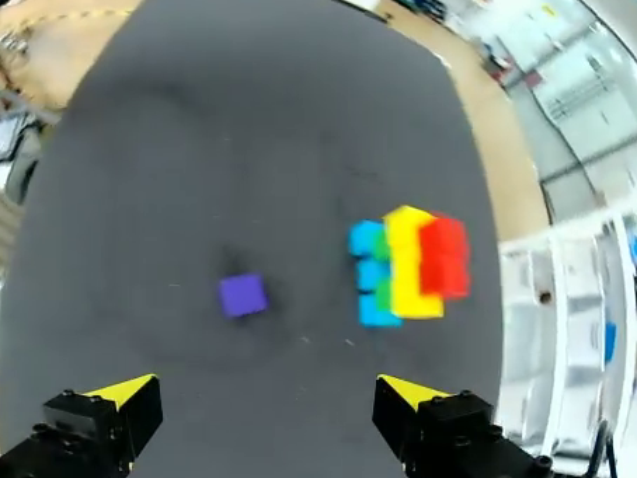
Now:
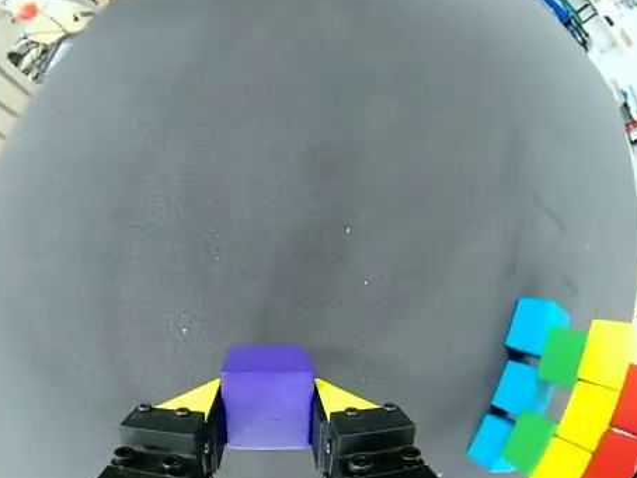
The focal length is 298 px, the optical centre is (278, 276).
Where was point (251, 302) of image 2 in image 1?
[208, 264]
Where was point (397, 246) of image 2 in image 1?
[270, 221]
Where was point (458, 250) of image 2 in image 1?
[304, 215]
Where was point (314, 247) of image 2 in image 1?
[230, 232]
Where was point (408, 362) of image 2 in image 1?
[296, 276]
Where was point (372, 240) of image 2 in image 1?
[256, 222]
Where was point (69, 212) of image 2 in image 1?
[94, 245]
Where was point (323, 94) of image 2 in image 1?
[216, 156]
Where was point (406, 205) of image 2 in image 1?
[269, 201]
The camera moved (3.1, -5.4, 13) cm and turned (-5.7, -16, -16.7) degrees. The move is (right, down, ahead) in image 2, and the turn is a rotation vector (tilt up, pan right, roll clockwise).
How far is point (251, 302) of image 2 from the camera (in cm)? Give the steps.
In image 1: (208, 264)
Lens distortion: small
Without the rotation = (208, 264) rotated by (5.7, 16, 16.7) degrees = (302, 227)
Shift in y = 227 - 302 = -75 px
Pixels from centre = 227 - 276 = -49 px
Depth = (focal length * move down - pixels from centre * move ahead) / shift = (298 * (-5.4) - (-49) * 13) / (-75) = (-1609.2 - (-637)) / (-75) = -972.2 / (-75) = 13.0 cm
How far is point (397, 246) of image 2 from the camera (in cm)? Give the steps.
In image 1: (270, 221)
Lens distortion: too large to triangulate
Estimated depth: about 13.2 cm
